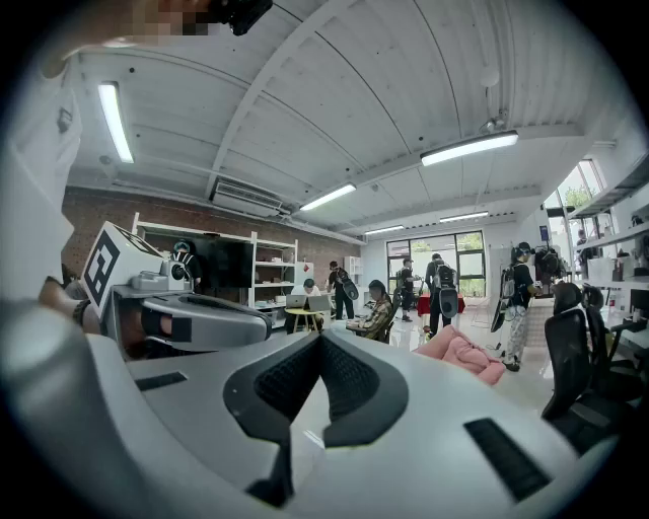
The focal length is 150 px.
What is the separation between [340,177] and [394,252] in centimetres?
398.0

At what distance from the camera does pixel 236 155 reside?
1.801 meters

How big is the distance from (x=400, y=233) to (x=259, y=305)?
16.913ft

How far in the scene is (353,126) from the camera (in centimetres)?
144.6

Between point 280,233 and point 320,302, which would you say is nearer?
point 320,302

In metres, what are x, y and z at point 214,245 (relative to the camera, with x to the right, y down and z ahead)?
(-1.699, -0.198, 2.065)

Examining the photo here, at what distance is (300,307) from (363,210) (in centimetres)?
296.0

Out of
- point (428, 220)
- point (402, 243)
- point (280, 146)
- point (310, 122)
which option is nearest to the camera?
point (310, 122)

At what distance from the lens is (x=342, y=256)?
18.452 ft

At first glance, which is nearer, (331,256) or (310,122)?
(310,122)

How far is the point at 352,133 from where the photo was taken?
5.113 ft

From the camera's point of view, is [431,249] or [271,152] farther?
[431,249]

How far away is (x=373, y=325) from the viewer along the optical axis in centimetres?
162.6

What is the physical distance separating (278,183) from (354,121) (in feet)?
5.725

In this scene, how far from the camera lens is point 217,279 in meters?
2.085

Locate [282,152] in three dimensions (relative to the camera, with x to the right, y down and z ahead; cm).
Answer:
(-59.5, -149.4, 186.7)

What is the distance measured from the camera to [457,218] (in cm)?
297.9

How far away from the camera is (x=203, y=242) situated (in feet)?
6.474

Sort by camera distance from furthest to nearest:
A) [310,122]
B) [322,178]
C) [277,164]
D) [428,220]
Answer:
[428,220]
[322,178]
[277,164]
[310,122]

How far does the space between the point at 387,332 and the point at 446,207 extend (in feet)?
10.543

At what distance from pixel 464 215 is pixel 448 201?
0.550 meters

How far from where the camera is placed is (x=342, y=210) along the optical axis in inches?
154.65

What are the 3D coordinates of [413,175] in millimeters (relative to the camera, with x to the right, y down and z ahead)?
(1555, -1458, 2291)
